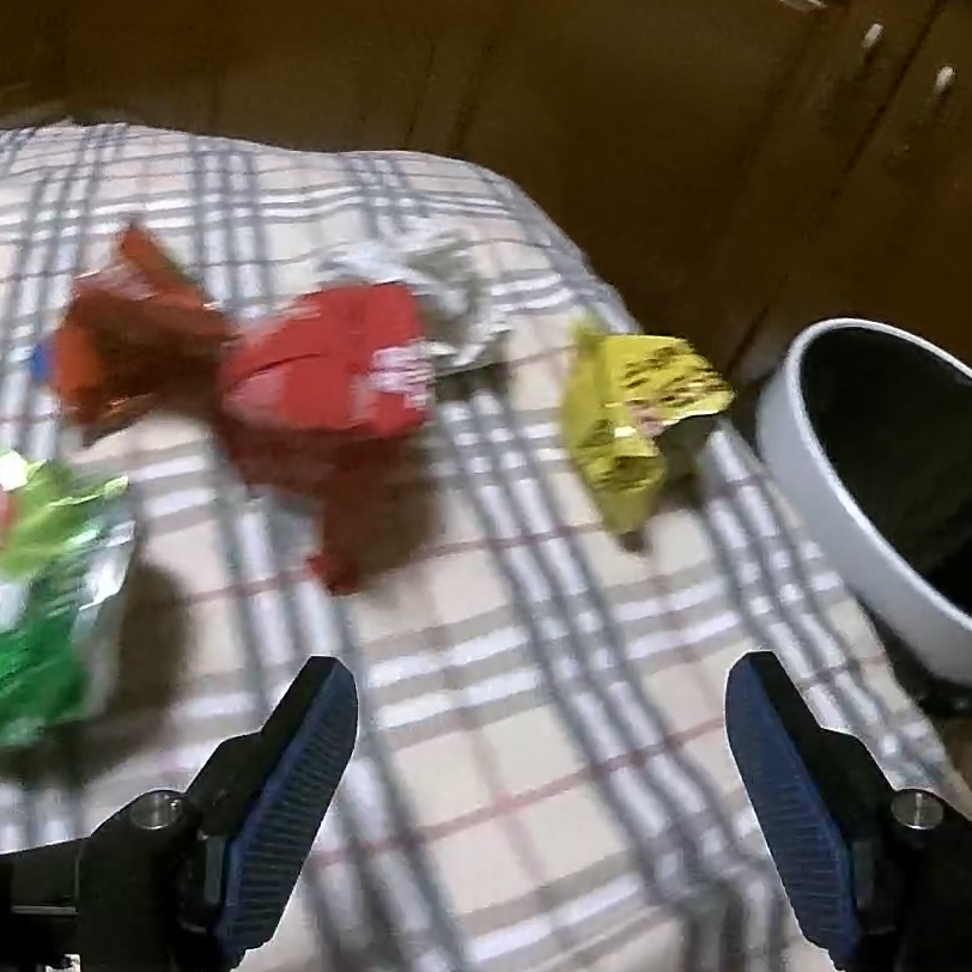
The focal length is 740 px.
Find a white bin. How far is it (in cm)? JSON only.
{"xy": [856, 517], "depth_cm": 24.8}
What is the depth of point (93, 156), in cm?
37.3
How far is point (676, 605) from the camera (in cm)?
23.2
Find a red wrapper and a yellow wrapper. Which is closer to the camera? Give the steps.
Red wrapper: pixel (330, 398), depth: about 16.7 cm
Yellow wrapper: pixel (636, 411), depth: about 22.7 cm
Compare the depths: 16.7 < 22.7
Answer: red wrapper
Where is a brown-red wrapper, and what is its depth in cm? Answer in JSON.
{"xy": [126, 339], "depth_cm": 19.7}
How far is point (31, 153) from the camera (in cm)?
36.8
